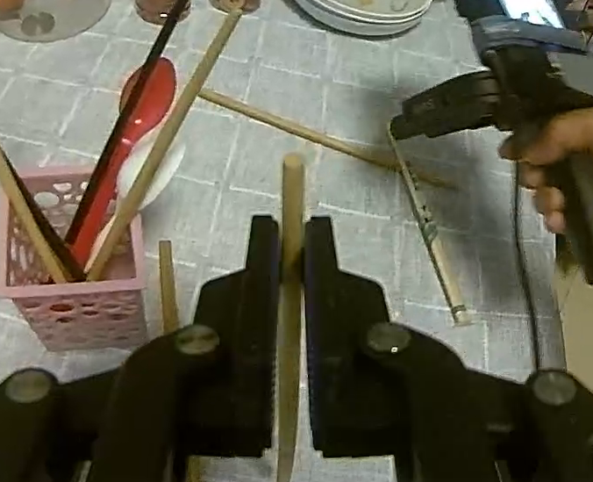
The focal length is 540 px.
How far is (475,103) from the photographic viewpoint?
282 mm

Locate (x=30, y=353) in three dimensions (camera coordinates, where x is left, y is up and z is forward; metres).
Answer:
(0.166, -0.081, 0.313)

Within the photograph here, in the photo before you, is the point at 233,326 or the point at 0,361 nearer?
the point at 233,326

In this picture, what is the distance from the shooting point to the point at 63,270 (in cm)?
29.0

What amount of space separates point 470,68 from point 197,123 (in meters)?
0.31

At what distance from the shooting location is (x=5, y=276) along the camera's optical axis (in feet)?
0.78

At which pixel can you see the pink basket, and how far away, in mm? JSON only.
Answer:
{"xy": [73, 288], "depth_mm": 243}

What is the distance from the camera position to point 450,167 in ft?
1.52

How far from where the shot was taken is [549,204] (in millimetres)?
290

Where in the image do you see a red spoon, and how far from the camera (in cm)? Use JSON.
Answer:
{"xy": [154, 97], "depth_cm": 26.0}

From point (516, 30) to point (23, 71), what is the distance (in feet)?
1.33

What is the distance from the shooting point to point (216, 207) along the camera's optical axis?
1.309 feet

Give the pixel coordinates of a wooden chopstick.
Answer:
(289,195)

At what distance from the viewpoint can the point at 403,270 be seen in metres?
0.40

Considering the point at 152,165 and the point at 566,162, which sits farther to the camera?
the point at 566,162

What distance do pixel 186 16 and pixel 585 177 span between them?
41.1 cm

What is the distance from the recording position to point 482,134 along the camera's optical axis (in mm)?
494

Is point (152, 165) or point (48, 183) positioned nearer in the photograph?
point (152, 165)

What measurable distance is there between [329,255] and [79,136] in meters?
0.36

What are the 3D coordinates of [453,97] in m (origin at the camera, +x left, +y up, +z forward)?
(-0.090, 0.078, 0.290)
